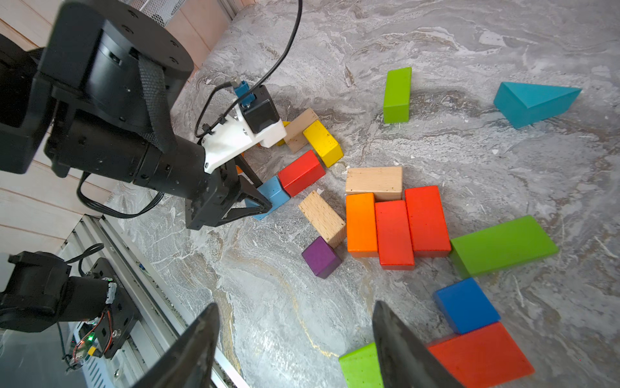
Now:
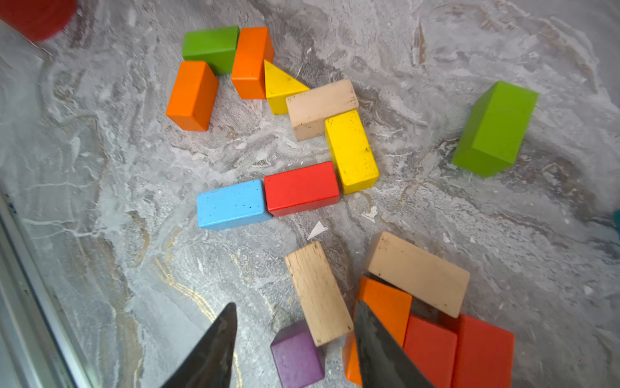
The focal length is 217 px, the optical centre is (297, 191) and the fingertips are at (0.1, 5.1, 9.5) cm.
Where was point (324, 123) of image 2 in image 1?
[303, 133]
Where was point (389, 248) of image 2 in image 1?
[353, 175]
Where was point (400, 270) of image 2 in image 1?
[362, 182]
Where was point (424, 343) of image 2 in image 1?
[387, 213]
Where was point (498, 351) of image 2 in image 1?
[430, 198]
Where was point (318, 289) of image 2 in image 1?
[320, 213]
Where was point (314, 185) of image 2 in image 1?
[305, 164]
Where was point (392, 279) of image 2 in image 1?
[359, 189]
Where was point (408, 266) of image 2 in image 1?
[365, 179]
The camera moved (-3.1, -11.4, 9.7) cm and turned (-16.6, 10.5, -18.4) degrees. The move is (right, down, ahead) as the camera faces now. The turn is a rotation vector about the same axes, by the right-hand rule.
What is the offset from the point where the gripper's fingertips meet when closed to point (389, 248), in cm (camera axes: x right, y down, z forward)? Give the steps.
In image 1: (353, 175)
Lens distortion: small
With the camera's turn undone = (353, 175) rotated by (16.6, -10.5, 18.4) degrees = (327, 124)
Parallax in y = 124 - 248 = -124 px
Pixels from centre = 124 - 191 = -67 px
Depth = (focal length · move down - pixels from centre · move ahead) / parallax = (217 · (-11.4) - (-67) · 9.7) / (-124) = (-2473.8 - (-649.9)) / (-124) = -1823.9 / (-124) = 14.7 cm
Right of the camera ≈ 6.3 cm
Down from the camera ≈ 3.6 cm
From the fingertips = (right, down, depth) - fingertips = (6.3, 3.6, 14.7) - (0.1, 5.1, 9.5) = (6.2, -1.5, 5.2) cm
Would the fingertips close on that exact spot? no
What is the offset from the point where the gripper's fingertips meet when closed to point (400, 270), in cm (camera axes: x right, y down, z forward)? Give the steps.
In image 1: (362, 182)
Lens distortion: small
With the camera's turn undone = (362, 182) rotated by (16.6, -10.5, 18.4) degrees = (332, 134)
Parallax in y = 134 - 270 = -136 px
Pixels from centre = 134 - 191 = -57 px
Depth = (focal length · move down - pixels from centre · move ahead) / parallax = (217 · (-11.4) - (-57) · 9.7) / (-136) = (-2473.8 - (-552.9)) / (-136) = -1920.9 / (-136) = 14.1 cm
Right of the camera ≈ 6.7 cm
Down from the camera ≈ 4.8 cm
From the fingertips = (right, down, depth) - fingertips = (6.7, 4.8, 14.1) - (0.1, 5.1, 9.5) = (6.6, -0.3, 4.6) cm
Would the fingertips close on that exact spot? no
